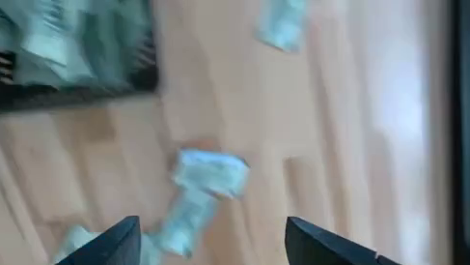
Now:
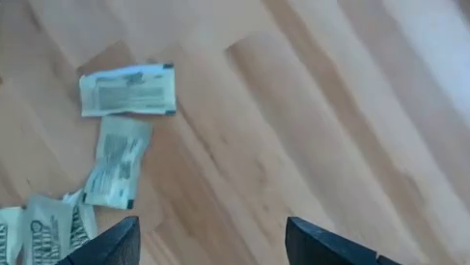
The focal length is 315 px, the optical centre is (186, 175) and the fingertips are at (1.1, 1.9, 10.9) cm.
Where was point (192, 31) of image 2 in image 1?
[268, 140]
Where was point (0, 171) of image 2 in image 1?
[94, 203]
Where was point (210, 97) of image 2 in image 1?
[262, 191]
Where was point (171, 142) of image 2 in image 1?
[226, 216]
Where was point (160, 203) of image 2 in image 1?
[205, 254]
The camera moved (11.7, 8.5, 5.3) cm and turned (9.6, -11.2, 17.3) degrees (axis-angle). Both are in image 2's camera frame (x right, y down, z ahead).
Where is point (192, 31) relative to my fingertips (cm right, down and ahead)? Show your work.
In image 1: (268, 140)
Lens distortion: small
With the camera's turn undone = (268, 140) rotated by (-9.6, 11.2, -17.3) degrees = (329, 158)
Disparity in x = 329 - 192 = 137 px
Pixels from centre = 329 - 186 = 143 px
Depth = (focal length · move right - pixels from centre · move ahead) / disparity = (315 · 11.7 - 143 · 5.3) / 137 = (3685.5 - 757.9) / 137 = 2927.6 / 137 = 21.4 cm
Right of the camera = (x - centre x) · depth / focal length = (192 - 186) · 21.4 / 315 = 0.4 cm
Down from the camera = (y - centre y) · depth / focal length = (31 - 175) · 21.4 / 315 = -9.8 cm
Offset = (right, down, depth) - fingertips = (0.4, -9.8, 21.4) - (1.1, 1.9, 10.9) = (-0.7, -11.7, 10.5) cm
Between the fingers? no
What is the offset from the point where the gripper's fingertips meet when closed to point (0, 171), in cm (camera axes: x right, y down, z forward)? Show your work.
In image 1: (94, 203)
Lens distortion: small
With the camera's turn undone = (94, 203) rotated by (-9.6, 11.2, -17.3) degrees = (175, 272)
Disparity in x = 175 - 0 = 175 px
Pixels from centre = 175 - 186 = -11 px
Depth = (focal length · move right - pixels from centre · move ahead) / disparity = (315 · 11.7 - (-11) · 5.3) / 175 = (3685.5 - (-58.3)) / 175 = 3743.8 / 175 = 21.4 cm
Right of the camera ≈ -12.8 cm
Down from the camera ≈ -0.2 cm
Offset = (right, down, depth) - fingertips = (-12.8, -0.2, 21.4) - (1.1, 1.9, 10.9) = (-13.9, -2.1, 10.5) cm
Between the fingers? no
